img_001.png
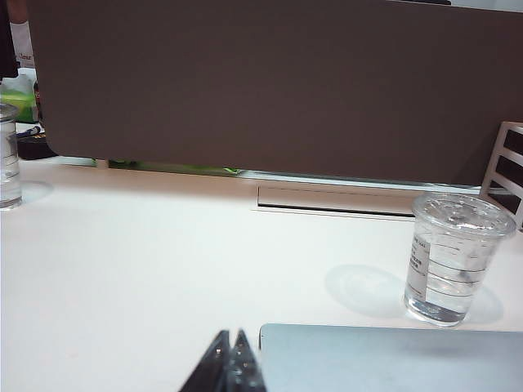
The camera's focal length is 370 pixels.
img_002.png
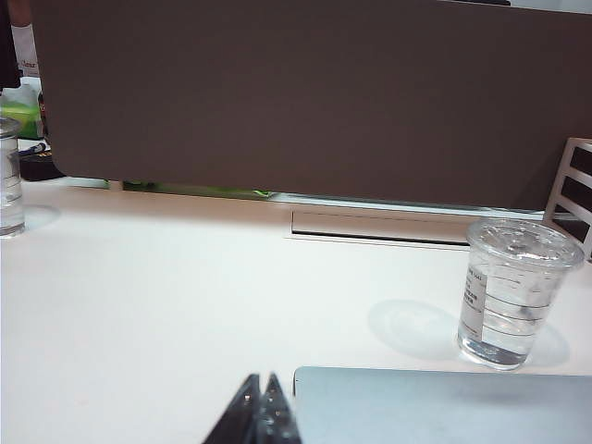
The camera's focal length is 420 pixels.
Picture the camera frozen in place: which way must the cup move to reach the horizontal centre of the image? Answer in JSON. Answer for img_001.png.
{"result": "left"}
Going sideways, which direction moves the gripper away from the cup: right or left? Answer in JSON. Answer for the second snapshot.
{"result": "left"}
